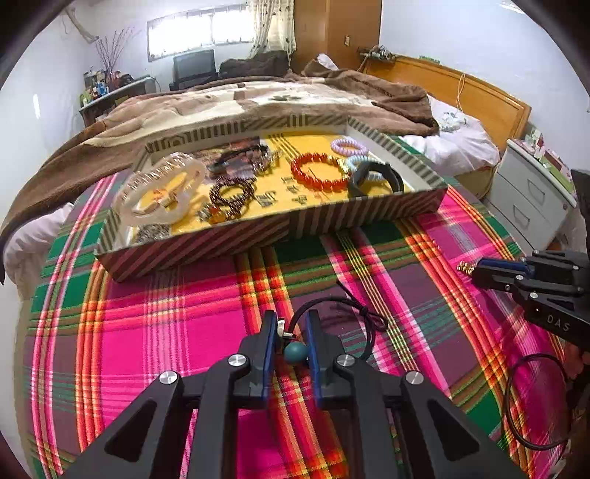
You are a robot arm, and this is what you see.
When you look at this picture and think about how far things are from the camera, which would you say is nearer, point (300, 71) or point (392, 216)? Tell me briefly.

point (392, 216)

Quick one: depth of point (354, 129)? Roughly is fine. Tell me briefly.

Depth: 317 millimeters.

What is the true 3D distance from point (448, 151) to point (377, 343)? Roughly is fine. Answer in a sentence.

It comes to 727 millimeters.

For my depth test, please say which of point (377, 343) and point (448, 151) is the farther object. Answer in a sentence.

Point (448, 151) lies farther out.

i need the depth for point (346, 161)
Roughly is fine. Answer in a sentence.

Point (346, 161) sits about 249 millimeters away.

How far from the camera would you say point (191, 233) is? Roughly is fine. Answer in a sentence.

The depth is 133 millimeters.

